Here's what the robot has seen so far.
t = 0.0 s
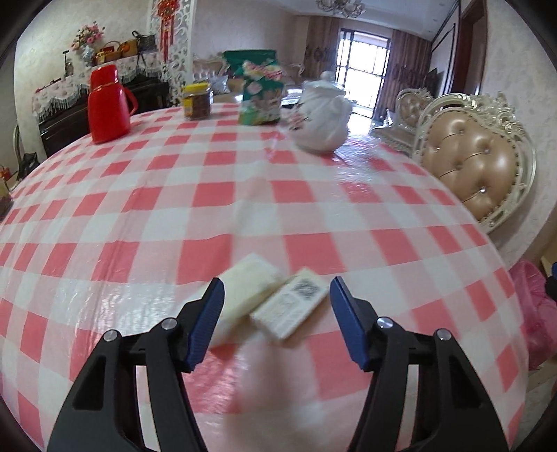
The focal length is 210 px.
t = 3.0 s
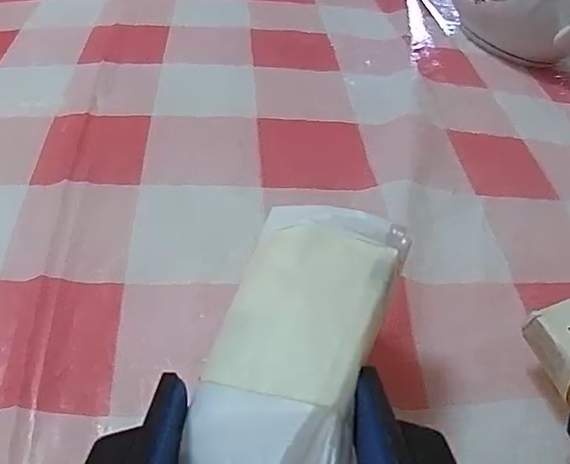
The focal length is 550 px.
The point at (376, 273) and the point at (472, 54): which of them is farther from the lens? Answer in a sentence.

The point at (472, 54), it's more distant.

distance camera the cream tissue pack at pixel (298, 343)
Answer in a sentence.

That's 118 mm.

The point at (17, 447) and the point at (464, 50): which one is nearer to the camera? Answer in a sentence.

The point at (17, 447) is closest.

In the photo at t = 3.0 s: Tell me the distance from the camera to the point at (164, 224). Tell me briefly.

About 228 mm from the camera.

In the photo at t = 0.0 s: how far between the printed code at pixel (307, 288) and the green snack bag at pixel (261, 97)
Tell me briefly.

~479 mm

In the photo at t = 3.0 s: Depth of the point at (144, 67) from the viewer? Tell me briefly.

Roughly 317 mm from the viewpoint.

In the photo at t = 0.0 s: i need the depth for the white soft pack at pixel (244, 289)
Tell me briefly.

Approximately 158 mm.

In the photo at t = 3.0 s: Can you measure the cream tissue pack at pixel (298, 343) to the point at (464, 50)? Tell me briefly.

Looks like 355 mm.

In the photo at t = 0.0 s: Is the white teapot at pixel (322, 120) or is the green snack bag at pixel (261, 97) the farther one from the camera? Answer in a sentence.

The green snack bag is farther.

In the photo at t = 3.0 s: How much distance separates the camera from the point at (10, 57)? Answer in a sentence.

I'd estimate 317 mm.

